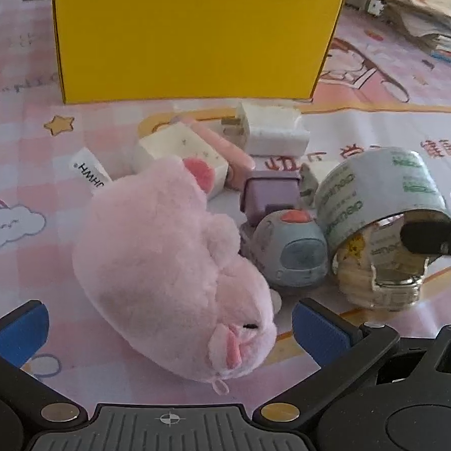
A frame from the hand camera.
Could you tell me whether the pink plush toy at (158, 263) would fit into a gap 100 millimetres wide?
yes
For this image, determine the depth of the cardboard box at (183, 17). Use mm.
265
